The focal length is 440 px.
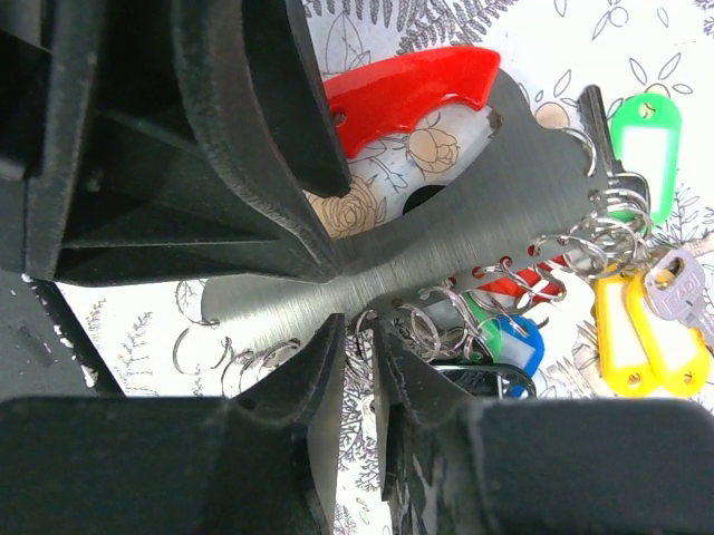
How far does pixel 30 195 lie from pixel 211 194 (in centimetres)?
3.2

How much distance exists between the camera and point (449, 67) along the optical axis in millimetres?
149

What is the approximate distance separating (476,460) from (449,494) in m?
0.013

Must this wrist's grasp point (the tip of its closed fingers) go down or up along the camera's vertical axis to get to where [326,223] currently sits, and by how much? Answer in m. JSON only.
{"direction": "up", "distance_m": 0.037}

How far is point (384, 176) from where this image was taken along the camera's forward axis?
0.161 metres

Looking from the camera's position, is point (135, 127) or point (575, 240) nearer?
point (135, 127)

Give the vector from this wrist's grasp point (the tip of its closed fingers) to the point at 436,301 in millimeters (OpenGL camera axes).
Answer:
(27, 8, -5)

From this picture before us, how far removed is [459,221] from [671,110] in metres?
0.084

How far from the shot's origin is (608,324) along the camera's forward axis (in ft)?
0.509

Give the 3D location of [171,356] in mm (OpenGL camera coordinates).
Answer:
(-75, -33, -171)

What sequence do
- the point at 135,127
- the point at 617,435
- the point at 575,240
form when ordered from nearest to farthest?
1. the point at 617,435
2. the point at 135,127
3. the point at 575,240

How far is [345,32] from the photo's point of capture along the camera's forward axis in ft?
0.521

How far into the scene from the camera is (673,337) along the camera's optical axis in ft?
0.510

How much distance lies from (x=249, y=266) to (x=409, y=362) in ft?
0.186

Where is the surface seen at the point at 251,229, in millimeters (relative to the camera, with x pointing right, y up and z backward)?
(-27, 11, -106)

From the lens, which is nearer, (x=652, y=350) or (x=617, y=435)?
(x=617, y=435)

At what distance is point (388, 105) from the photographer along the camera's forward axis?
15.2cm

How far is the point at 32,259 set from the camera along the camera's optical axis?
87mm

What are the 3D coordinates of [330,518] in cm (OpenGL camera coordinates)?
(-0.7, -5.5, -9.7)

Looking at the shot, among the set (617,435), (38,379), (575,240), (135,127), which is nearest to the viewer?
(617,435)

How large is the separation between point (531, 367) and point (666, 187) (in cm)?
8.0

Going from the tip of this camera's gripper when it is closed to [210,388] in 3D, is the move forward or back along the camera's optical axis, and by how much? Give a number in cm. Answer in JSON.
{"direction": "forward", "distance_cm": 2.2}

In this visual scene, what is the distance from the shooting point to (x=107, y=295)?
0.563ft

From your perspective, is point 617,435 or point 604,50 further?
point 604,50

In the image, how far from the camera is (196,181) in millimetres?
88

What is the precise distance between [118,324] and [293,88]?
0.119m

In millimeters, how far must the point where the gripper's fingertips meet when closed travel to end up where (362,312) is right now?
12
